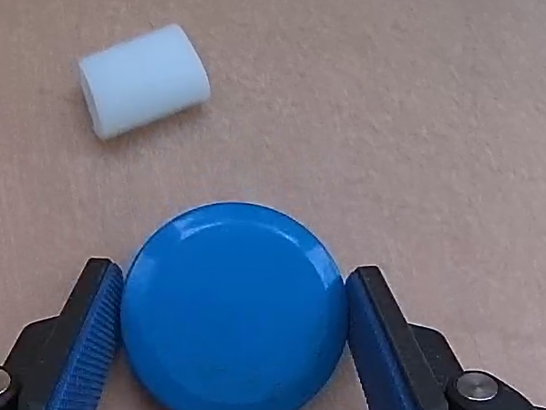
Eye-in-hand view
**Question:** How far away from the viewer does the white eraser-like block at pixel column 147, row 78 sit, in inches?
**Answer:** About 5.3 in.

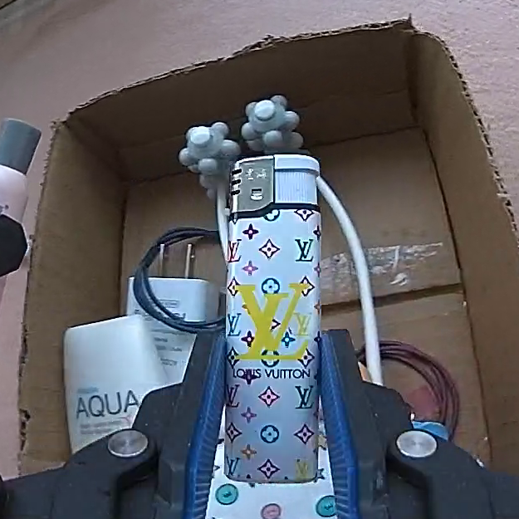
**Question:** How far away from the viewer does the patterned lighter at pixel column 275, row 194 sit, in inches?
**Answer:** About 5.0 in.

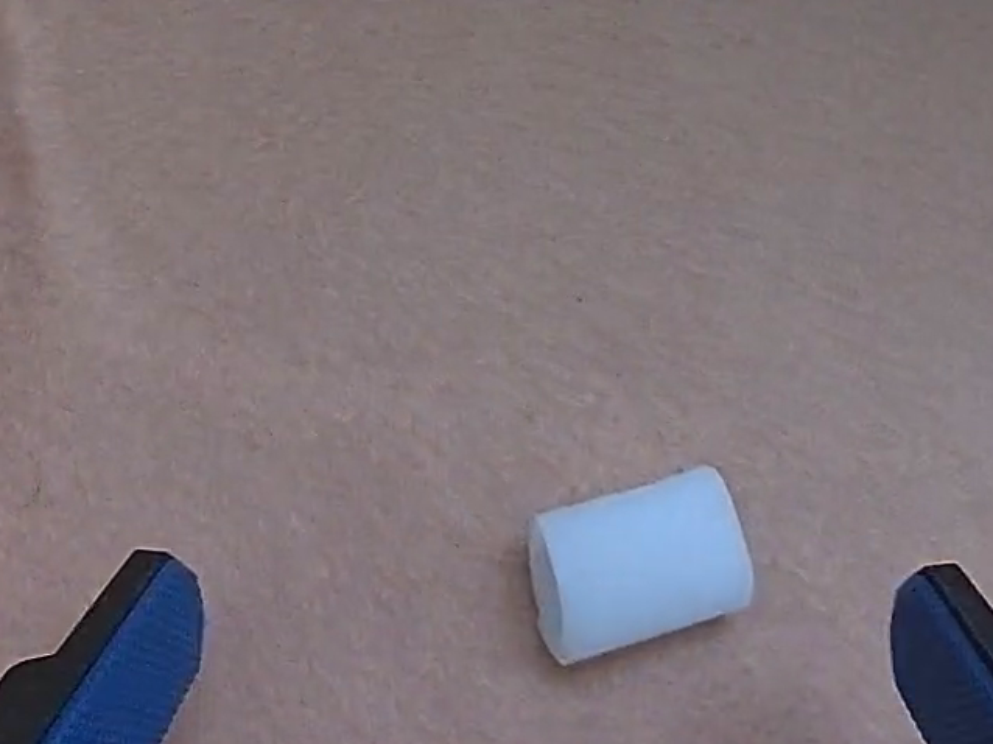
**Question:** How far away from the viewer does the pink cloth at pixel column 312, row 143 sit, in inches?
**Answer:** About 6.2 in.

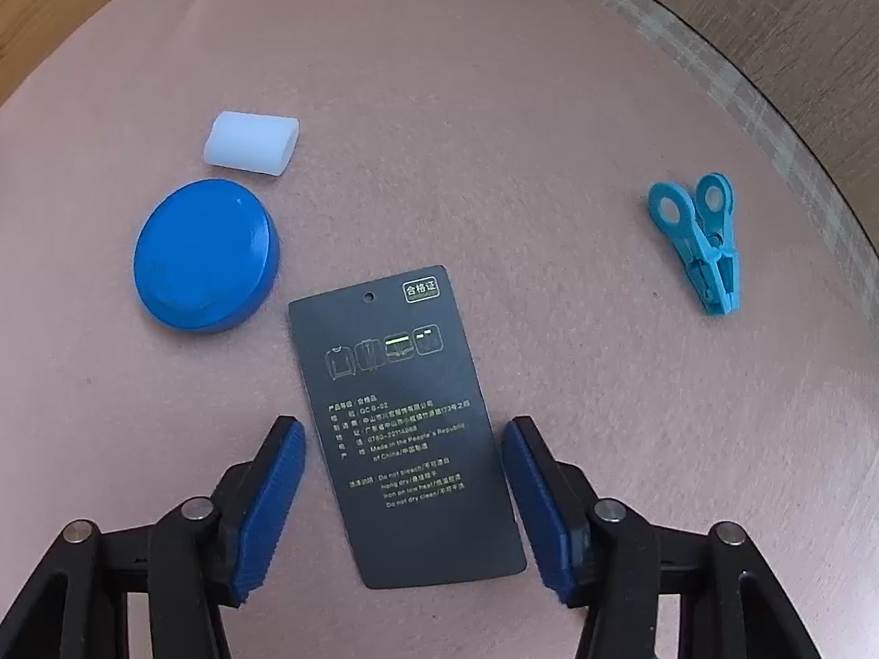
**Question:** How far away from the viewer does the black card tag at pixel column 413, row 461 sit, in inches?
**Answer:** About 4.7 in.

